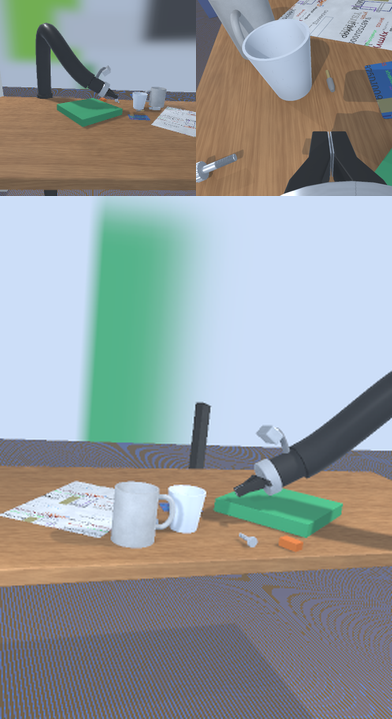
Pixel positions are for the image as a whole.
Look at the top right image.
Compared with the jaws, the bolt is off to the left.
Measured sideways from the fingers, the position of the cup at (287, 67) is 4 cm to the left.
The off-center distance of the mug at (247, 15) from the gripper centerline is 10 cm to the left.
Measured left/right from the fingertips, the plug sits 1 cm to the right.
